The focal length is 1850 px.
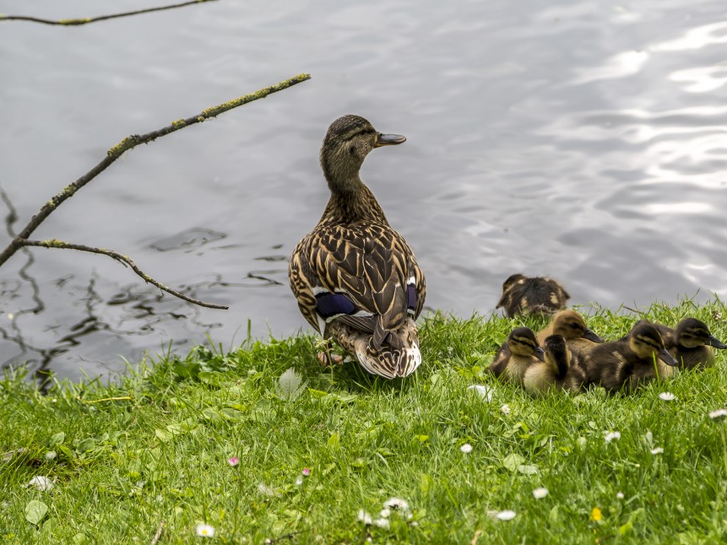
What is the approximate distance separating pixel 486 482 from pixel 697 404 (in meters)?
1.46

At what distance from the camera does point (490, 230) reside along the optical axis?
19.4m

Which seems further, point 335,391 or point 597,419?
point 335,391

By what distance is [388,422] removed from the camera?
916 centimetres

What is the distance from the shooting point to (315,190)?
20.8 meters

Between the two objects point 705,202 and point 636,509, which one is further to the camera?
point 705,202

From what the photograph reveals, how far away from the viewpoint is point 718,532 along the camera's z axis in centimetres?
646

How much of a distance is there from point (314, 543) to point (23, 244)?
11.9 feet

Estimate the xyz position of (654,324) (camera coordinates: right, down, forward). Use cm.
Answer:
(171, 30, 1083)

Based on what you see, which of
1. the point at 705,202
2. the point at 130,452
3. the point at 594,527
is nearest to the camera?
the point at 594,527

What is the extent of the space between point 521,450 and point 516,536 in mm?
1799

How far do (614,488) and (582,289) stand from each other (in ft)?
34.1

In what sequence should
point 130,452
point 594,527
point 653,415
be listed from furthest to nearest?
point 130,452, point 653,415, point 594,527

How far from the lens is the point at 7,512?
9.10 meters

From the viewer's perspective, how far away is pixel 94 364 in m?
15.6

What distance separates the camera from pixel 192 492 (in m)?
8.42

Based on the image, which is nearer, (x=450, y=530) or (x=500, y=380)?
(x=450, y=530)

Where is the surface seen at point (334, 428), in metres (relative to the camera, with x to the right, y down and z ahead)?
(-0.15, 0.81, 9.53)

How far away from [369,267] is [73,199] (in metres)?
10.0

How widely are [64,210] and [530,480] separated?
13789 millimetres

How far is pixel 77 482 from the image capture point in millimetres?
9510

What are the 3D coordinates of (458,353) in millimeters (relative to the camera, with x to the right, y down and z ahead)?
(608, 518, 11859)

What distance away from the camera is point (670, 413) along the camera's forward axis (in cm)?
828
